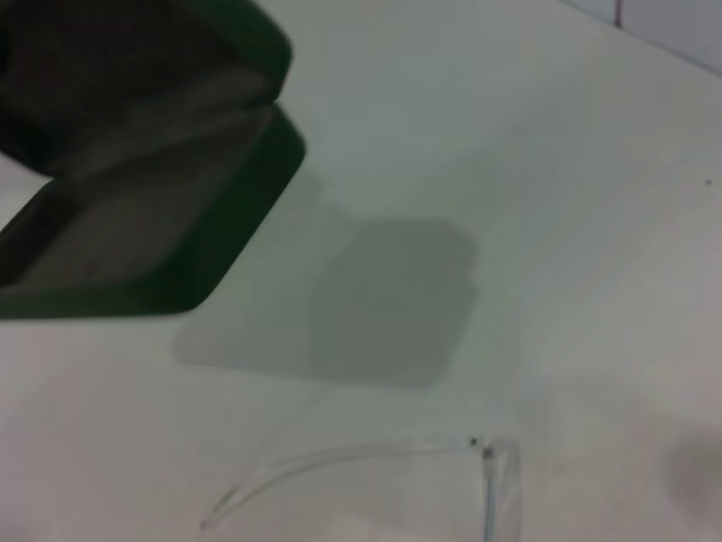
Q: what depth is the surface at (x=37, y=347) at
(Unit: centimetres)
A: approx. 45.4 centimetres
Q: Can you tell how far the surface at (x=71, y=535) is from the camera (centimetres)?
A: approx. 36.6 centimetres
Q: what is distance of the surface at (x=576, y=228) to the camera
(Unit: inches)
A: approx. 16.3 inches
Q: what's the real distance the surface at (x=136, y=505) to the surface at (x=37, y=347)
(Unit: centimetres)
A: approx. 14.1 centimetres
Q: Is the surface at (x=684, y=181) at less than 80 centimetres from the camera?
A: yes
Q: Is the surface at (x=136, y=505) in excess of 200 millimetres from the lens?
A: yes
